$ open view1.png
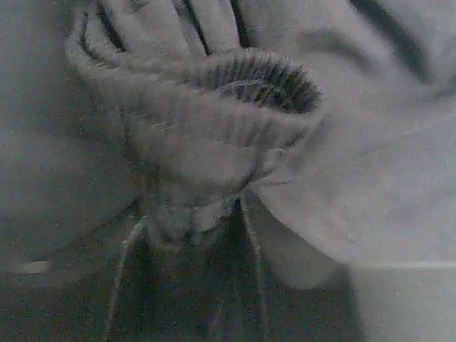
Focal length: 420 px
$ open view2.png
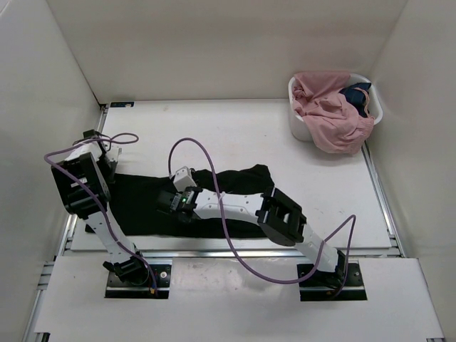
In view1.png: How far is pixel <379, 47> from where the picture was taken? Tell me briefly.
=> 19.3 centimeters from the camera.
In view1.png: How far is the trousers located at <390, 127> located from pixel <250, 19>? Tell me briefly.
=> ~9.0 centimeters
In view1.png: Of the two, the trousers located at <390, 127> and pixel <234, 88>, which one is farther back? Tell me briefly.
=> The trousers located at <390, 127> is farther.
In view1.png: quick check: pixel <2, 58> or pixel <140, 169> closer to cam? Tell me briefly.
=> Pixel <140, 169> is the nearer one.
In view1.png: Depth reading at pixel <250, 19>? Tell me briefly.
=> Somewhere near 16.5 centimeters.
